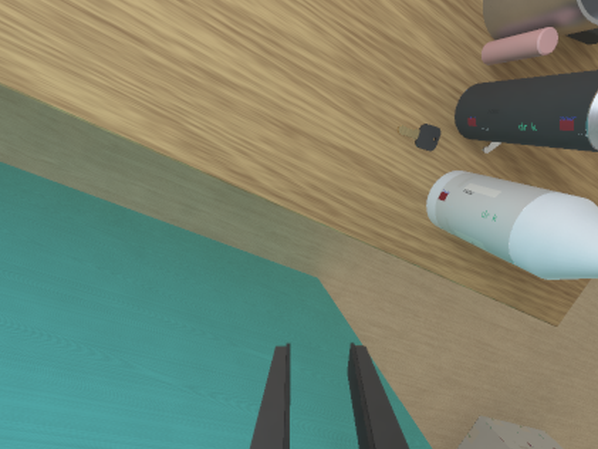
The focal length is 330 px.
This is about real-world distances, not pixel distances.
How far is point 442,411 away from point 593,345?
35.11 inches

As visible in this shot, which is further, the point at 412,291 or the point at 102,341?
the point at 412,291

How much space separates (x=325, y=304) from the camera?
38.70 inches

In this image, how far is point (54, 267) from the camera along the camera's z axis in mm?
559

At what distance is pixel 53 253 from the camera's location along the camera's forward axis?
0.593 metres

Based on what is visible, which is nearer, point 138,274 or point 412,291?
point 138,274

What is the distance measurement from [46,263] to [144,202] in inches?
16.86

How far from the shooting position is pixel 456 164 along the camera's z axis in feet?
1.152

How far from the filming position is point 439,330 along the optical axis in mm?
1421

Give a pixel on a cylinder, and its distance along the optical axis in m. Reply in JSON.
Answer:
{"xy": [520, 46], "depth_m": 0.280}

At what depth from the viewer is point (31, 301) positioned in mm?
466

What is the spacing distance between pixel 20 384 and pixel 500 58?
57.6 cm

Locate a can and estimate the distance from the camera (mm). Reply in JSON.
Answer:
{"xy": [560, 110], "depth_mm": 230}

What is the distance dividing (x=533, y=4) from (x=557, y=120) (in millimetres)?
105

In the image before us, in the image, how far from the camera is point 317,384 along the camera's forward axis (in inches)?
23.56

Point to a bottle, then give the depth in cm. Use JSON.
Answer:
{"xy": [541, 230], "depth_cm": 23.6}

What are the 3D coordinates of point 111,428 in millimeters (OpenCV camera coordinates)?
(-201, 218, 354)

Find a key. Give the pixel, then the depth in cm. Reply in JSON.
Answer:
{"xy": [422, 135], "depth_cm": 32.8}

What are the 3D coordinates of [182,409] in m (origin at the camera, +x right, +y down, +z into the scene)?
(-0.147, 0.233, 0.416)

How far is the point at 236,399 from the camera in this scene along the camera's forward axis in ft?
1.554

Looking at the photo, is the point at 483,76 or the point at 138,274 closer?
the point at 483,76
